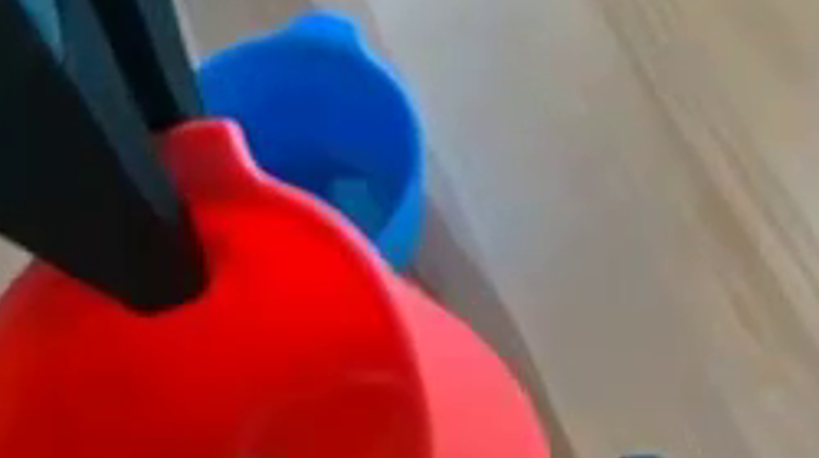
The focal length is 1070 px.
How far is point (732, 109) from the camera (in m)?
0.316
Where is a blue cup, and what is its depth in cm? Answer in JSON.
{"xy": [299, 83], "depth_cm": 30.2}
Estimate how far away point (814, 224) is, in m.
0.301
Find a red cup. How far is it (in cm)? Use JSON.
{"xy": [316, 371], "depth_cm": 12.7}
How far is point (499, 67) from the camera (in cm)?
33.2
